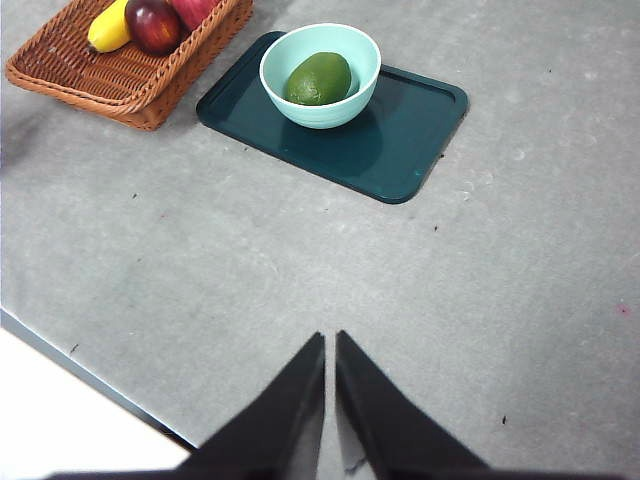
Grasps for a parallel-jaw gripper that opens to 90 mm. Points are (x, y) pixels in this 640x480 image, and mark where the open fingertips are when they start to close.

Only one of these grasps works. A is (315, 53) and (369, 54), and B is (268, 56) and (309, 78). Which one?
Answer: B

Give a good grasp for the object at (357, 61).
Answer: [[347, 83], [389, 77]]

